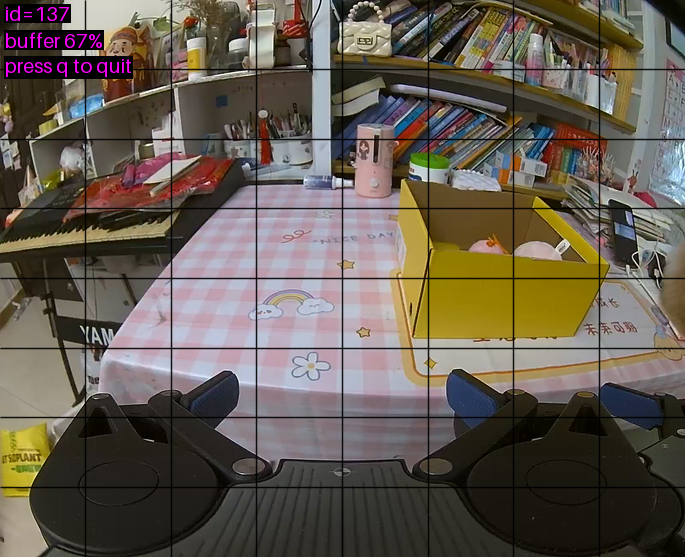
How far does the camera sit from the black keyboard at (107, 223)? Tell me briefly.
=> 549mm or so.
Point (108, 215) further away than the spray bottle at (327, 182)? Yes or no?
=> No
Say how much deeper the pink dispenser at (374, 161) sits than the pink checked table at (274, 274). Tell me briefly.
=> Estimated 190mm.
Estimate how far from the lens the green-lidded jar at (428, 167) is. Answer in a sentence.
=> It's about 646mm away.
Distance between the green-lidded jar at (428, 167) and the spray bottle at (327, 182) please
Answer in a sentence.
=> It comes to 240mm.
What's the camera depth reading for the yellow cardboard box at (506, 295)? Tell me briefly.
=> Roughly 318mm from the viewpoint.
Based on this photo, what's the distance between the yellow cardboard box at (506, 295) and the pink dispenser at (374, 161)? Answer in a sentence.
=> The distance is about 457mm.
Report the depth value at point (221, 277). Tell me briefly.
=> Estimated at 451mm.
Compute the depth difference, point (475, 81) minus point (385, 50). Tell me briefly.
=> by 88mm
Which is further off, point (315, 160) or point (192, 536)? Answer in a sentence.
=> The more distant is point (315, 160).
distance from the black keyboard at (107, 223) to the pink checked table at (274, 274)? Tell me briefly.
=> ~446mm
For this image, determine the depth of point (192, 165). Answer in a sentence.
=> That's 692mm.
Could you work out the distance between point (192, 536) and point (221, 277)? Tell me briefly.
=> Straight line: 447mm.
